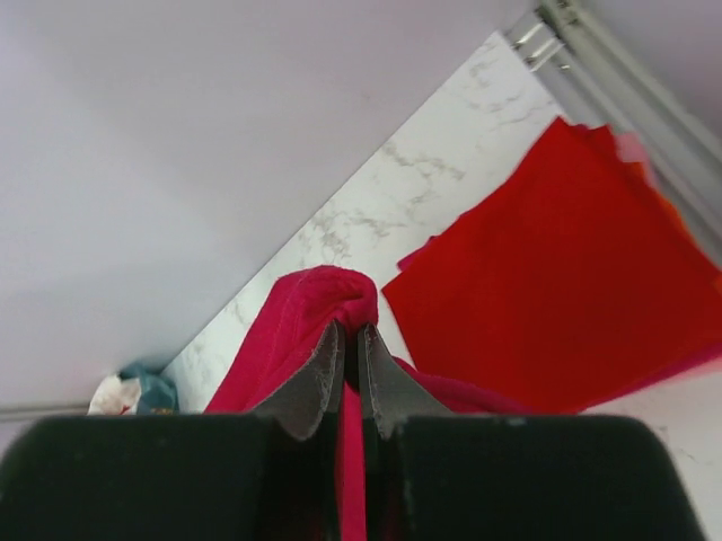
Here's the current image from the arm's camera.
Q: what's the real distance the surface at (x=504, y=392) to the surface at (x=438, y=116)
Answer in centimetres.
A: 35.7 cm.
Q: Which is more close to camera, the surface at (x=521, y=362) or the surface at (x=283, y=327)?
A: The surface at (x=283, y=327).
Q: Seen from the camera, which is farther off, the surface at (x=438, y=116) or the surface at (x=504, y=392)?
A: The surface at (x=438, y=116).
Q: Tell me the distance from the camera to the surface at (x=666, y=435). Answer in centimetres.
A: 35.4 cm.
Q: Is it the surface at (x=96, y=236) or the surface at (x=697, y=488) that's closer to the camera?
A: The surface at (x=697, y=488).
